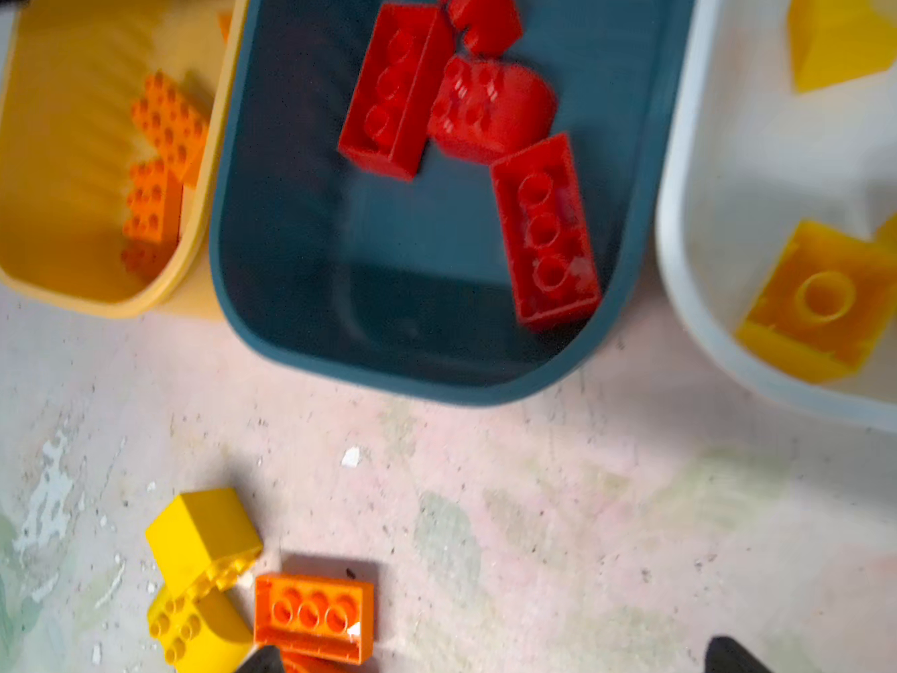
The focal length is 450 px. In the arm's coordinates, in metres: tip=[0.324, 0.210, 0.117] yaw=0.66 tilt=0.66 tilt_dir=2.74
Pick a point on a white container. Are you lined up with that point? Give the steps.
White container: pixel (678, 264)
Spot straight below the gripper: (571, 554)
Gap right in the picture ≈ 0.042 m
Gap up in the picture ≈ 0.087 m
Picture right, in the arm's axes = (cos(yaw), sin(yaw)) = (cos(0.66), sin(0.66)) = (0.790, 0.613)
Picture up, in the arm's axes = (-sin(yaw), cos(yaw)) = (-0.613, 0.790)
Move = gap right × picture right + gap up × picture up = 0.042 × (0.790, 0.613) + 0.087 × (-0.613, 0.790) = (-0.020, 0.094) m
Target = tip + move = (0.324, 0.210) + (-0.020, 0.094) = (0.304, 0.304) m
Distance to move = √((-0.020)² + 0.094²) = 0.096 m
Lined up (within 0.02 m)? 0.096 ≥ 0.02, so no
